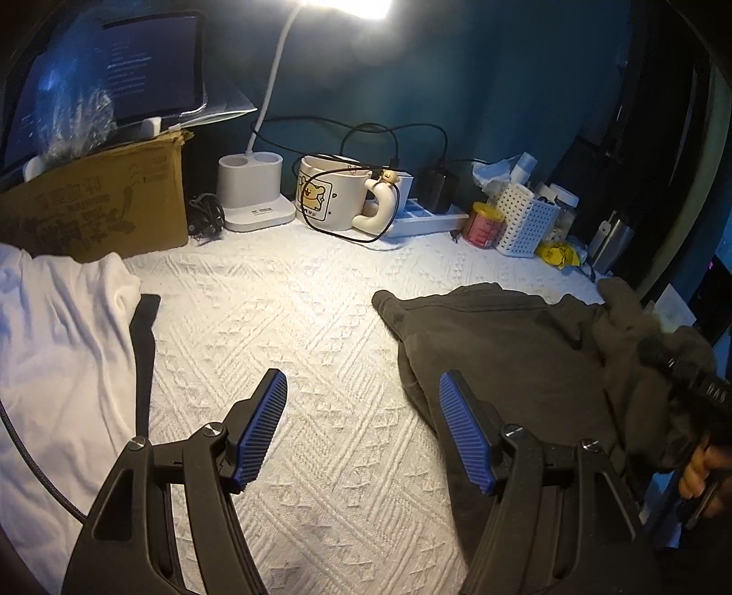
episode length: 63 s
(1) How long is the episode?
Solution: The episode is 63 s long.
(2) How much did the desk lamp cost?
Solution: Can't tell from the photo.
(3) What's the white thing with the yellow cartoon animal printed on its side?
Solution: It's a mug with a chunky handle.
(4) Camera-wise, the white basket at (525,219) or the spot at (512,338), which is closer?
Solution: the spot at (512,338)
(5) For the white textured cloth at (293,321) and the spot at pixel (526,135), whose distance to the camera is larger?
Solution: the spot at pixel (526,135)
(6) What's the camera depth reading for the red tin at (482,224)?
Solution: 41.1cm
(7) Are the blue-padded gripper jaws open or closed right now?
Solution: They're open, with a wide gap between them.
